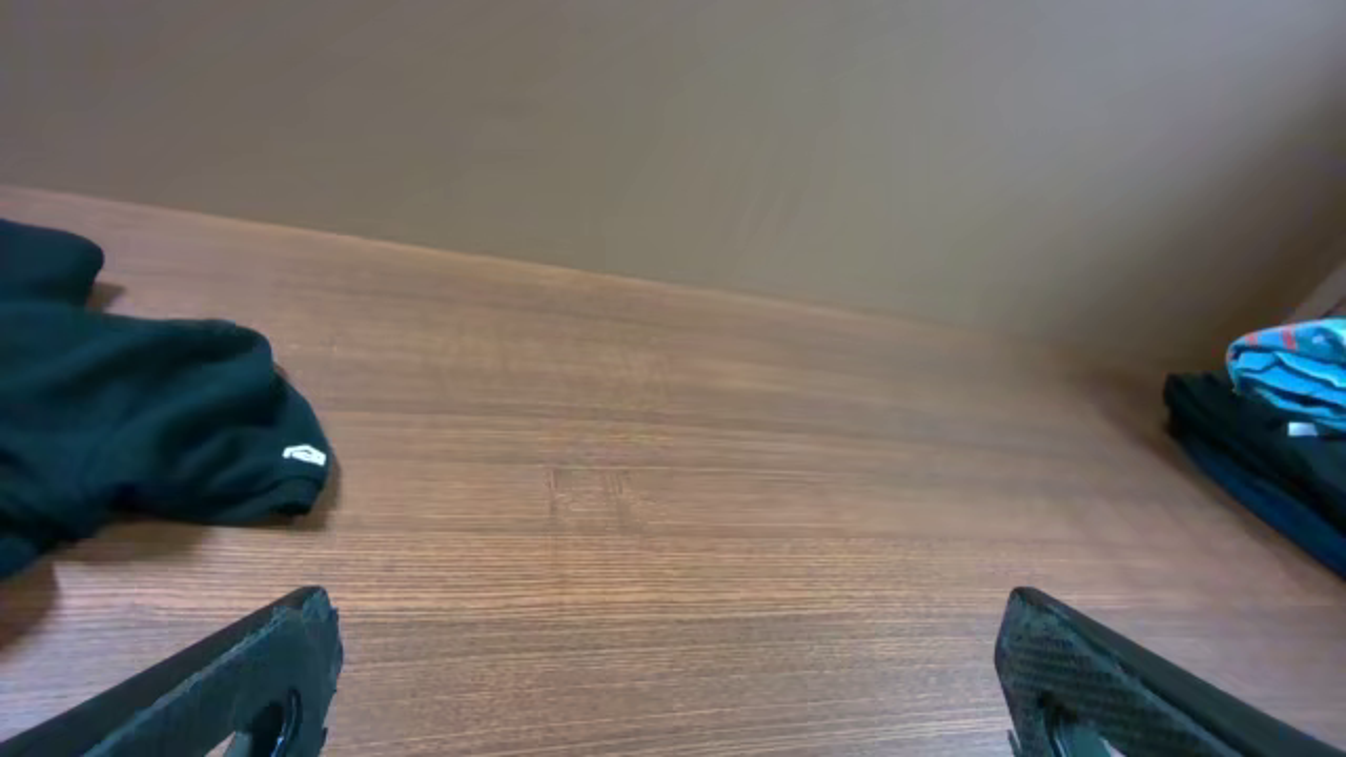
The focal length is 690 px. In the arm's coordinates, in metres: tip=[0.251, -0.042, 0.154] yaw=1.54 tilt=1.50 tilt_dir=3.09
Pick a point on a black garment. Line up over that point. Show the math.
Black garment: pixel (127, 430)
Where the gripper would land: below the image
Offset right in the image ≈ -0.193 m
Offset up in the image ≈ 0.162 m
Image right, in the arm's axes = (cos(yaw), sin(yaw)) = (cos(1.54), sin(1.54)) = (0.031, 1.000)
Image up, in the arm's axes = (-sin(yaw), cos(yaw)) = (-1.000, 0.031)
Move = offset right * image right + offset up * image up = -0.193 * (0.031, 1.000) + 0.162 * (-1.000, 0.031) = (-0.168, -0.188) m
New position = tip + move = (0.251, -0.042) + (-0.168, -0.188) = (0.083, -0.230) m
Length of the move = sqrt((-0.168)^2 + (-0.188)^2) = 0.252 m
Lined up already (within 0.02 m)? 0.252 >= 0.02, so no
